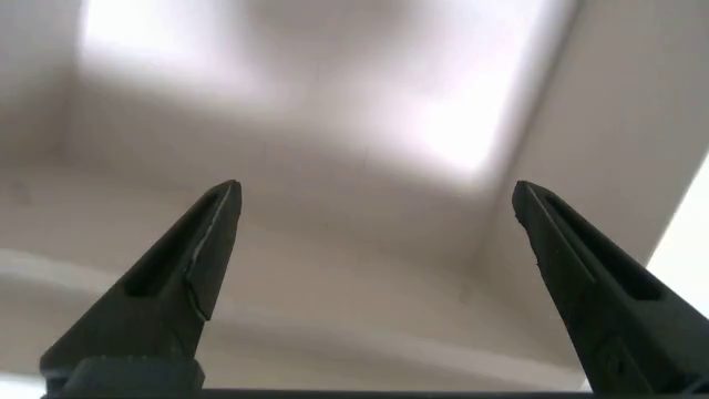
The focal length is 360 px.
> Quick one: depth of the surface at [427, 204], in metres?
around 0.270 metres
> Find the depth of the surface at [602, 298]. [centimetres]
around 7.9 centimetres
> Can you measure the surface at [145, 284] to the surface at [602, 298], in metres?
around 0.099 metres
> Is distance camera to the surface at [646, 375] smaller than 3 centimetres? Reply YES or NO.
NO
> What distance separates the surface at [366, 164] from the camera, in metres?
around 0.254 metres
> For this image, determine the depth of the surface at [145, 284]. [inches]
around 3.0 inches
